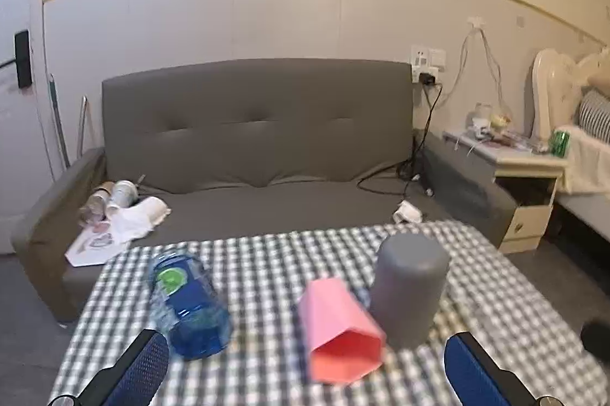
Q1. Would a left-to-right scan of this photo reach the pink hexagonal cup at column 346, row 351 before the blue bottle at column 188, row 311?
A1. No.

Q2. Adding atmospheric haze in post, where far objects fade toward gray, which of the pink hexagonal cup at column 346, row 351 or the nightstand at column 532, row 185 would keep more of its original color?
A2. The pink hexagonal cup.

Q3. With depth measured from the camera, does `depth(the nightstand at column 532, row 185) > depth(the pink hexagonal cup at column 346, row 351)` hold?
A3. Yes.

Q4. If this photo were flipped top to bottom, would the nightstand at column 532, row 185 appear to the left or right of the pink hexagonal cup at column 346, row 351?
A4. Right.

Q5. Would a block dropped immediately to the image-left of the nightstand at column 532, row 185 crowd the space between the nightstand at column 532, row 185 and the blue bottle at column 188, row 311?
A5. Yes.

